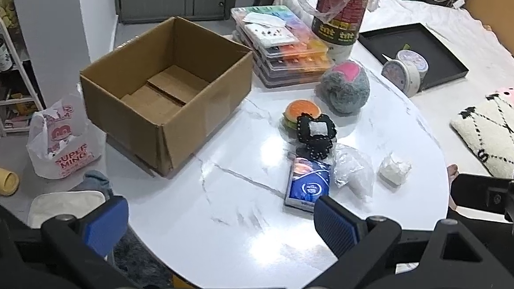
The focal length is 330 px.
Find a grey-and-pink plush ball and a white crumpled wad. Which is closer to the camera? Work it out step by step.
Grey-and-pink plush ball: at (346, 88), depth: about 49.2 cm
White crumpled wad: at (394, 169), depth: about 42.3 cm
Compare the depths: 42.3 < 49.2
Closer: white crumpled wad
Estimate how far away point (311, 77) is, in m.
0.581
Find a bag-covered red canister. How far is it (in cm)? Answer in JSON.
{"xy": [341, 9], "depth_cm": 52.4}
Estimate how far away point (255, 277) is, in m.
0.333
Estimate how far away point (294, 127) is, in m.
0.489
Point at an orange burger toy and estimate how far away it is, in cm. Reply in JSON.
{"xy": [301, 112], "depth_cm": 46.3}
